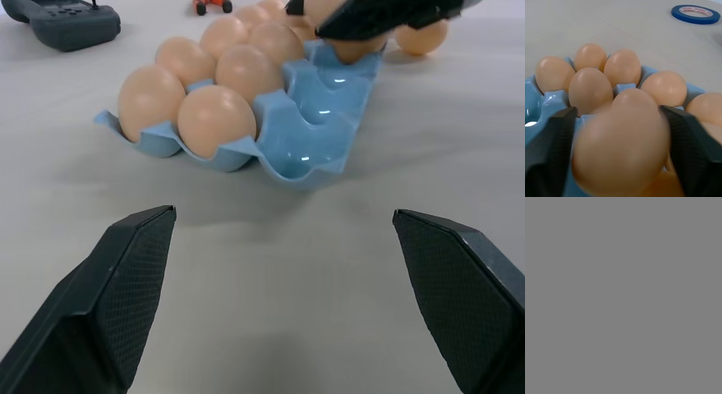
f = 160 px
is the point at (x=568, y=97) behind the egg at (x=620, y=147) depth-wise
Reply YES or NO.
YES
Would you say the point at (x=632, y=150) sits under 10 centimeters away from the camera? Reply YES or NO.
YES
What is the distance between the camera and the point at (x=580, y=173), in cm?
approximately 6.7 centimeters
Please give distance of the point at (x=568, y=97) from the egg at (x=620, y=147). Measure in cm.
approximately 9.9 centimeters
Find the depth of the point at (x=624, y=168). Measure in cm.
approximately 6.5 centimeters
Range to the point at (x=623, y=167), in cm?
approximately 6.5 centimeters
